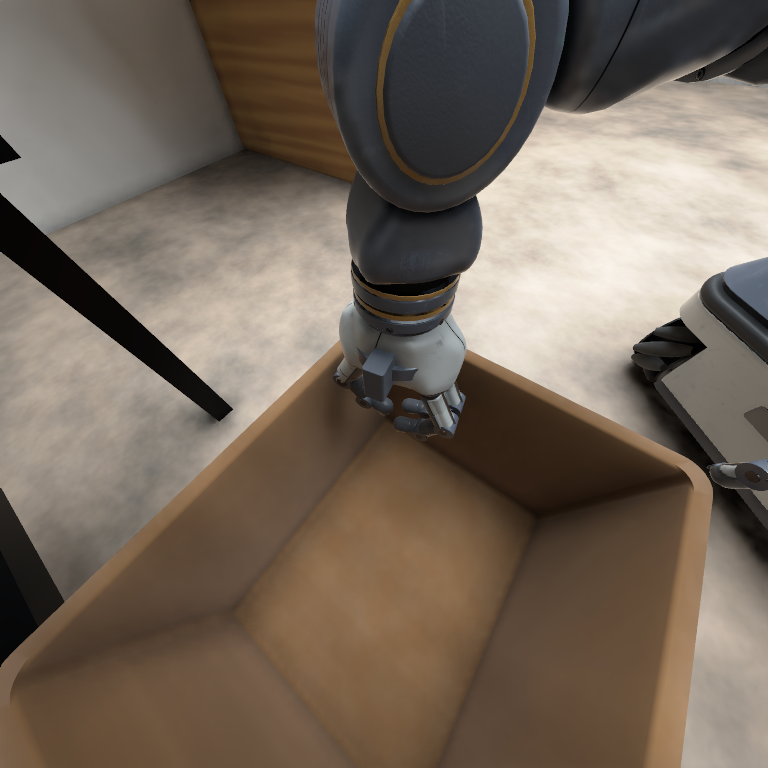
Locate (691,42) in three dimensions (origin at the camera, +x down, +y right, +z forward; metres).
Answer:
(-0.097, 0.087, 0.079)

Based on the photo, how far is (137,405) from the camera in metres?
0.50

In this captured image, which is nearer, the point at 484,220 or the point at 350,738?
the point at 350,738

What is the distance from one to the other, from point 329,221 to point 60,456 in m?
0.79

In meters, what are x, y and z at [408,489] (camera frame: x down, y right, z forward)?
(0.153, 0.036, 0.404)

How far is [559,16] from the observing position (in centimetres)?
6.7

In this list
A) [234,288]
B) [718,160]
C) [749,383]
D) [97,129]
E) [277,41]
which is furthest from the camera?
[718,160]

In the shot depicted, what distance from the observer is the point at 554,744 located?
0.18 metres

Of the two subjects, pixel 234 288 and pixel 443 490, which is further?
pixel 234 288

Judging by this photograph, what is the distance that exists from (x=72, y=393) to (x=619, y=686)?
81.9 cm

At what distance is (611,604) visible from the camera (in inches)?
7.86

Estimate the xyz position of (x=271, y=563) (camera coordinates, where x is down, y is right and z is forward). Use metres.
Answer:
(0.231, -0.145, 0.357)

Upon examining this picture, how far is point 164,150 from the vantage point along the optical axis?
93.4 centimetres

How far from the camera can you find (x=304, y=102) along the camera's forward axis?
82.5 centimetres

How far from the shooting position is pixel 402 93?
7.0cm

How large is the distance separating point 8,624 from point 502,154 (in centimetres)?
45.2

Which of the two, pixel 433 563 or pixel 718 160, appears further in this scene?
pixel 718 160

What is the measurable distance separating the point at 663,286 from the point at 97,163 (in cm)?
156.4

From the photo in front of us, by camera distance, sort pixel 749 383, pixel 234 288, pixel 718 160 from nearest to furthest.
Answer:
pixel 749 383, pixel 234 288, pixel 718 160

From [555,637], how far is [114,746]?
12.03 inches

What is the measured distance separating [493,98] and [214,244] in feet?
2.97

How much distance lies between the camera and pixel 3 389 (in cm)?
52.8

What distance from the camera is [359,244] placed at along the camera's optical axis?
0.12m
